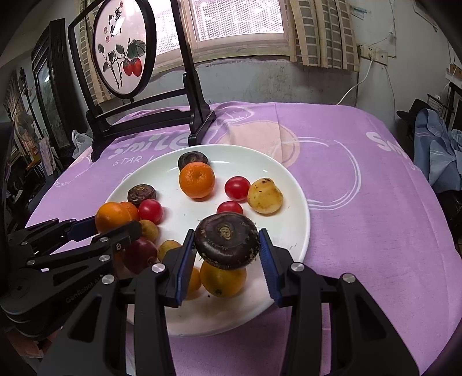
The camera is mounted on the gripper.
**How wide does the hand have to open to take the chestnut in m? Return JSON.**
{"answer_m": 0.041}

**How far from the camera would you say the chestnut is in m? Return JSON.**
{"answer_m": 0.103}

